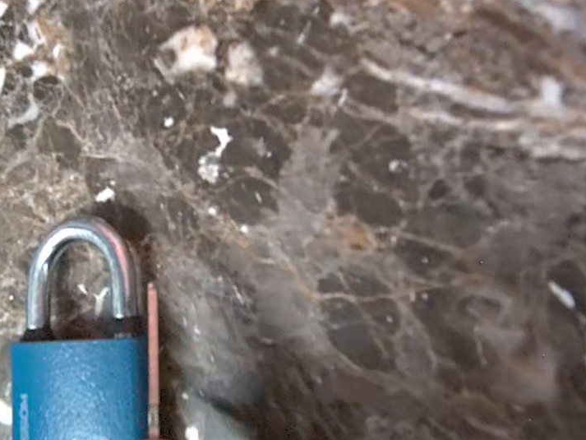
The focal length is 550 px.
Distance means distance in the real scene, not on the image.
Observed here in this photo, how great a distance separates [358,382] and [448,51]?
6.3 centimetres

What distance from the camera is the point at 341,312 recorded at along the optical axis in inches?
4.70

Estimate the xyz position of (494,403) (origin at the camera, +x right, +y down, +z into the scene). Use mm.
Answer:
(33, 30, 112)

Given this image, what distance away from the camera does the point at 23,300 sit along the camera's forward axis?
0.456 feet

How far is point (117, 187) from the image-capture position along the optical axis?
135mm

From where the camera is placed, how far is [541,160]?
114mm

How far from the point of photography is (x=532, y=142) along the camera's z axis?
4.52 inches

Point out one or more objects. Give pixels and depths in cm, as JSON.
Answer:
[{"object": "thin metal key", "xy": [154, 358], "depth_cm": 12.0}, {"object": "blue metal padlock", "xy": [80, 426], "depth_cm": 11.5}, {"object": "brown marble counter", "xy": [474, 120], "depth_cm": 11.7}]

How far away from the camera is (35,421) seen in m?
0.118

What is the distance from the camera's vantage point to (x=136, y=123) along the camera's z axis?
0.135 metres

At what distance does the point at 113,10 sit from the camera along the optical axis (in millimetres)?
141

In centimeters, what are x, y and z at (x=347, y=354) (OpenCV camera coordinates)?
(0.9, 2.5, 11.8)

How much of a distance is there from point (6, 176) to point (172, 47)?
60 millimetres

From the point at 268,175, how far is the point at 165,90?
0.034 metres
